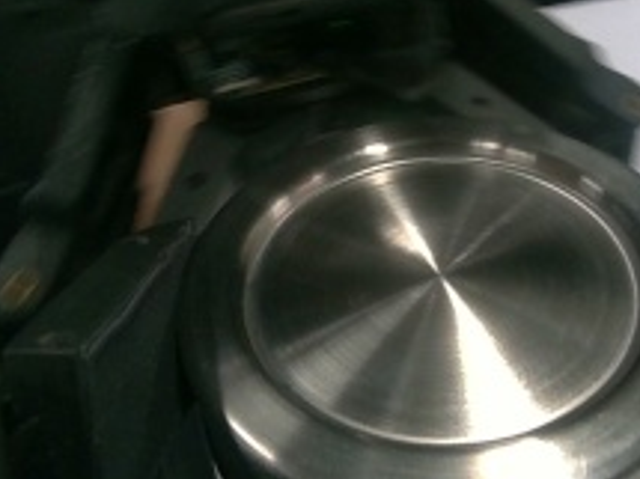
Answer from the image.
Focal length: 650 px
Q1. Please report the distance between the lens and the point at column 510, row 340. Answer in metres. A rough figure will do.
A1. The depth is 0.07 m.

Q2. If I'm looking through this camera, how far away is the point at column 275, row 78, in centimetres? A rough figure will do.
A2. Close to 12 cm.

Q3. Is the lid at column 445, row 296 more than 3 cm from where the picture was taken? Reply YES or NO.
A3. YES

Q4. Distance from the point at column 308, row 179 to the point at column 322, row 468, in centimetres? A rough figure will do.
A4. The distance is about 4 cm.

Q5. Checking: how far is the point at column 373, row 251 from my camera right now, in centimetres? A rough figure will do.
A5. It's 8 cm away.

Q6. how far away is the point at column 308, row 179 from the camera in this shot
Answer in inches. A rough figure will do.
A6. Close to 3 in.

